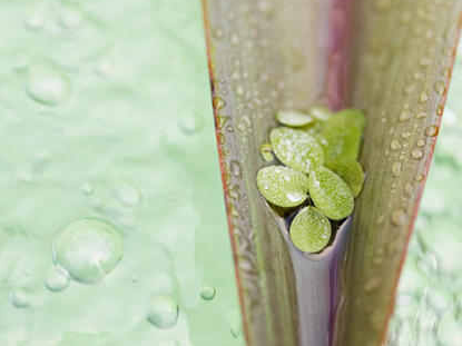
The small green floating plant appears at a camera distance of 11.3 centimeters.
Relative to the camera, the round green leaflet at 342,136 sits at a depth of 11.6 centimeters.
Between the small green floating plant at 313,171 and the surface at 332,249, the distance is 0.8 centimeters.
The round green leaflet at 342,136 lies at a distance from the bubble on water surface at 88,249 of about 2.6 centimeters.
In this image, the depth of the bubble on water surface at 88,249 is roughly 11.0 centimeters.
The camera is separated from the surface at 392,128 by 11.5 centimeters.
